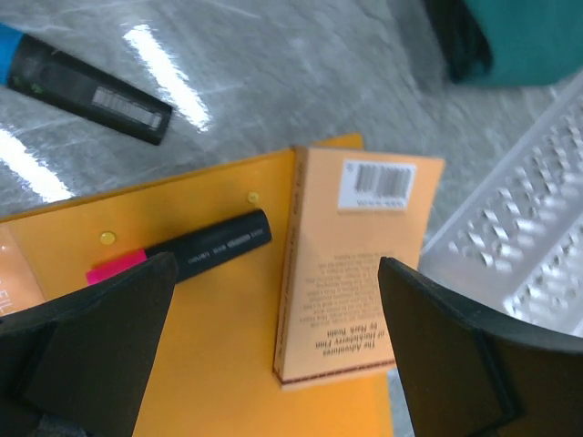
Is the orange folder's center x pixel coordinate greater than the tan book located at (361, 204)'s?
no
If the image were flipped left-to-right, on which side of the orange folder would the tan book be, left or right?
left
